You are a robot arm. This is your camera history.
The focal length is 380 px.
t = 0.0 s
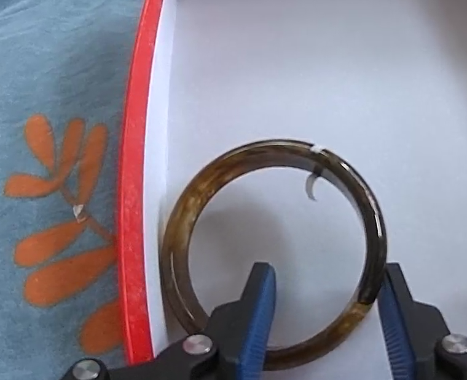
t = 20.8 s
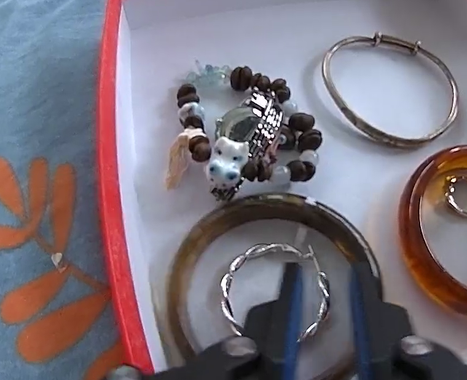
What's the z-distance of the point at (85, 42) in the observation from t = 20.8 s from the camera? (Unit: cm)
Measured from the camera, the point at (85, 42) in the observation from t = 20.8 s is 18.6 centimeters away.
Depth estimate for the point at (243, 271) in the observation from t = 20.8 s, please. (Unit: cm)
In camera coordinates, the point at (243, 271) in the observation from t = 20.8 s has a depth of 13.2 centimeters.
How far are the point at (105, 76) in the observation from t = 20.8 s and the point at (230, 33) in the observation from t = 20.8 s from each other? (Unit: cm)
distance from the point at (105, 76) in the observation from t = 20.8 s to the point at (230, 33) in the observation from t = 20.8 s is roughly 8.0 centimeters
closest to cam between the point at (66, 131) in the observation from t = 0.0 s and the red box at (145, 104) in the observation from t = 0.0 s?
In the depth comparison of the point at (66, 131) in the observation from t = 0.0 s and the red box at (145, 104) in the observation from t = 0.0 s, the closer one is the red box at (145, 104) in the observation from t = 0.0 s.
